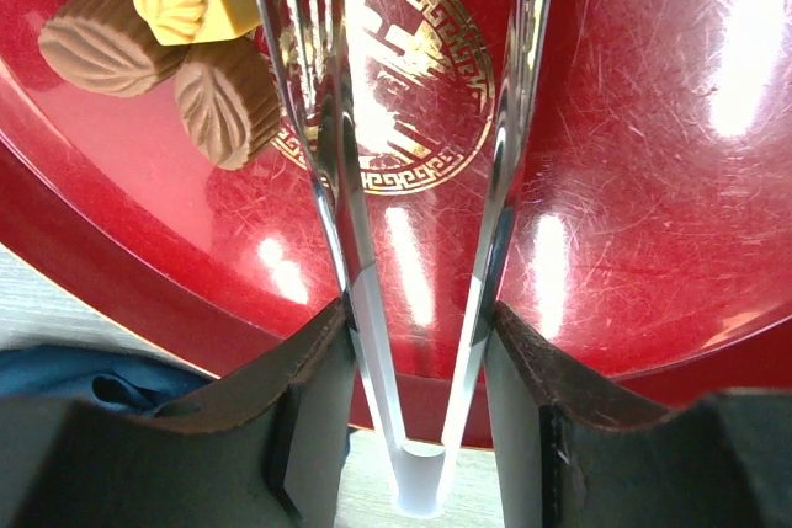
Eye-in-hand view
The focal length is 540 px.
**To bring the chocolate at pixel (102, 51) within the gripper's grasp, should the gripper travel toward the camera image's right side?**
no

**If a box is put right beside the chocolate at pixel (102, 51) on its left-hand side in the picture, is it horizontally closer to the gold emblem at pixel (418, 54) than the chocolate at pixel (102, 51) is?**
no

